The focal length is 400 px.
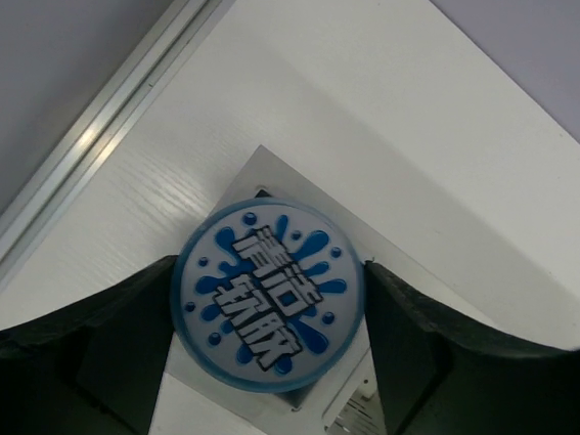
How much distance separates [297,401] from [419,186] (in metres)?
0.211

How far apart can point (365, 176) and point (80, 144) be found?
219 millimetres

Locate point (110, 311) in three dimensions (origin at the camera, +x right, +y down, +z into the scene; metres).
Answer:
(-0.042, 0.022, 0.092)

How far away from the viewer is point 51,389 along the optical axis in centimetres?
6.9

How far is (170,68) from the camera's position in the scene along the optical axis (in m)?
0.304

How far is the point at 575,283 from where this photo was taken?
0.359 meters

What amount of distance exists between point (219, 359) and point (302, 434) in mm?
77

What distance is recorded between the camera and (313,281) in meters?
0.145

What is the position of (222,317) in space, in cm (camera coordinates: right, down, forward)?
(-2.4, 3.5, 14.0)

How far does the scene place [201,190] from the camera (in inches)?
11.85

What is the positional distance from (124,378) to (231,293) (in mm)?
49

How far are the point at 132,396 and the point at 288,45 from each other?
0.277 meters

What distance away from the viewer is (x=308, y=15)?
0.313 m

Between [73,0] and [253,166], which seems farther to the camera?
[73,0]

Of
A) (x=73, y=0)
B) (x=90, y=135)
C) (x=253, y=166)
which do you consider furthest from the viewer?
(x=90, y=135)

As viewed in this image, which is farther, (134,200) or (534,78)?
(534,78)

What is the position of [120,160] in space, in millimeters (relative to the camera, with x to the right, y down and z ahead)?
(-124, -42, 292)

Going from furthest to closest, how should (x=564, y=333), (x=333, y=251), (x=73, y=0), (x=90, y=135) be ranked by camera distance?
1. (x=564, y=333)
2. (x=90, y=135)
3. (x=73, y=0)
4. (x=333, y=251)

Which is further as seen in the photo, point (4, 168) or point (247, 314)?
point (4, 168)

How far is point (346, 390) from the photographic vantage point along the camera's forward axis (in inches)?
7.40

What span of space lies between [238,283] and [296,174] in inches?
2.44

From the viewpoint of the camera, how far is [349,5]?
0.319 metres

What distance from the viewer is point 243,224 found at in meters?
0.148
